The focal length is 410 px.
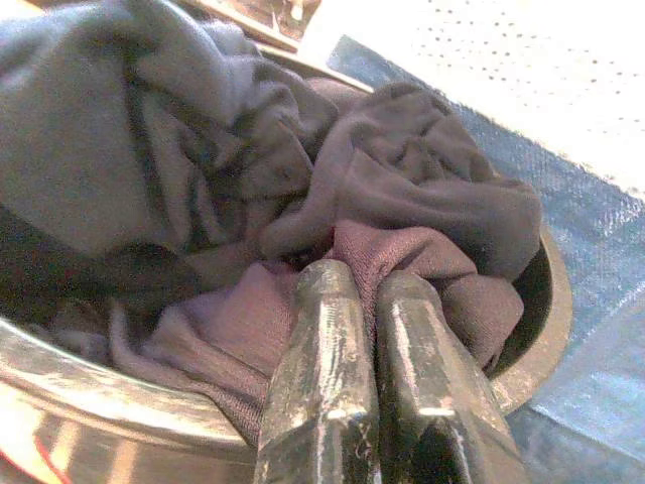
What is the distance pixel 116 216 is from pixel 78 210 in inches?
0.66

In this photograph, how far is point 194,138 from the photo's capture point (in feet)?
0.529

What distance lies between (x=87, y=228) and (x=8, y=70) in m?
0.048

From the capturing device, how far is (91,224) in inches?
4.89

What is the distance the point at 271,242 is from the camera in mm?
138

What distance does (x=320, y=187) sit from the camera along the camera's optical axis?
16.6 centimetres

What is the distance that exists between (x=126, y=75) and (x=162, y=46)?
1.5cm

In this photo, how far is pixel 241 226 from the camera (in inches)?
7.58

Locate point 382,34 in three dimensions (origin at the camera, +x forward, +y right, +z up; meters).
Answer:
(0.300, 0.042, 0.153)

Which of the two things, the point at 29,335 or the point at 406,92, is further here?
the point at 406,92

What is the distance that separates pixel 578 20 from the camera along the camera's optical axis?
8.99 inches

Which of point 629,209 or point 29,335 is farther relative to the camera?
point 629,209

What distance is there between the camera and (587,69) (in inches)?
9.47

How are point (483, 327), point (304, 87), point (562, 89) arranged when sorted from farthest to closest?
point (562, 89) → point (304, 87) → point (483, 327)

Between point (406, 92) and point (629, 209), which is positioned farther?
point (629, 209)

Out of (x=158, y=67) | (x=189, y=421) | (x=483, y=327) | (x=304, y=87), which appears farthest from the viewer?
(x=304, y=87)

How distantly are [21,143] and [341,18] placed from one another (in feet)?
0.970

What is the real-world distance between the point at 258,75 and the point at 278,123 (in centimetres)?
2.5

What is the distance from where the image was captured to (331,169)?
17.1 cm

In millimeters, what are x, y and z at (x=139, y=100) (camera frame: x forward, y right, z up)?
(137, -63, 48)

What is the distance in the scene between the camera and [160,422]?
7.4 centimetres

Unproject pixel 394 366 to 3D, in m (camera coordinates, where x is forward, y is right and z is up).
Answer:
(0.061, 0.010, -0.019)

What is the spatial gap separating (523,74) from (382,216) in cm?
17.8
